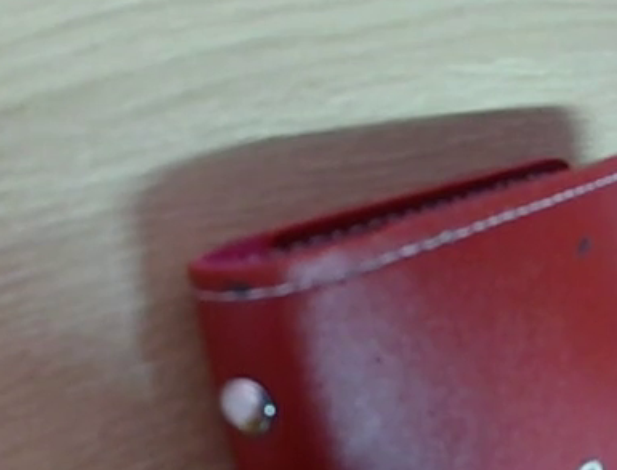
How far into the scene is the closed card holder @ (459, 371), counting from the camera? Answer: The camera is 8.4 centimetres from the closed card holder @ (459, 371).
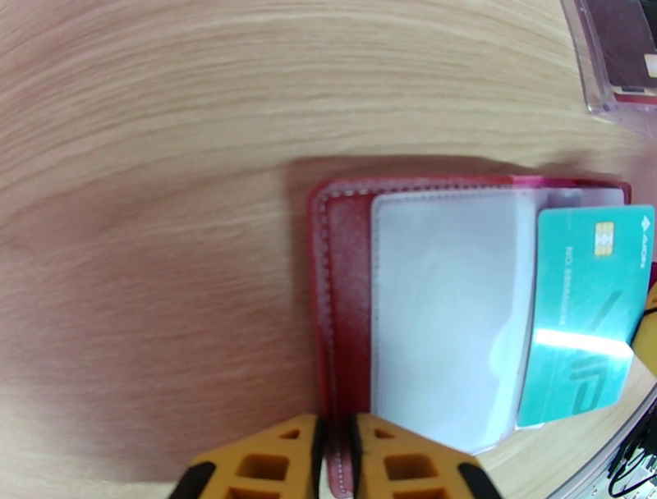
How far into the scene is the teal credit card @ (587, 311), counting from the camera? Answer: The camera is 9.3 centimetres from the teal credit card @ (587, 311).
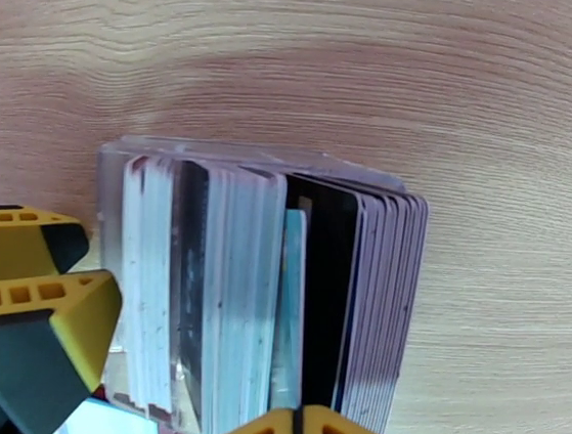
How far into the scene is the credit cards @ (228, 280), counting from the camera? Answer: The camera is 11.5 centimetres from the credit cards @ (228, 280).
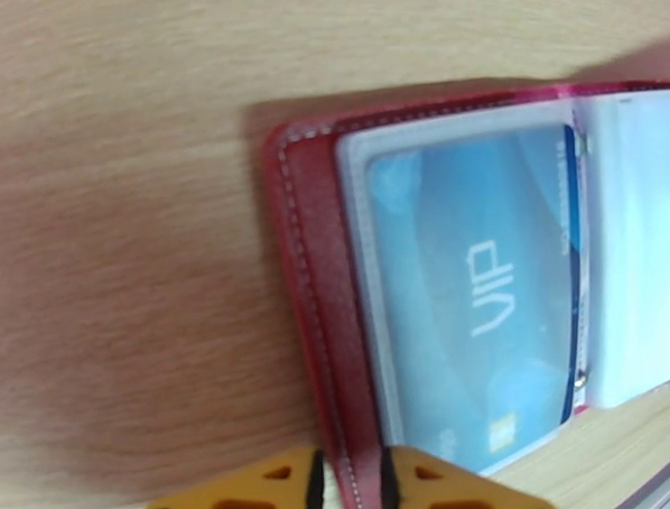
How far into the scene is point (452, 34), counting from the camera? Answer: The camera is 9.4 centimetres from point (452, 34).
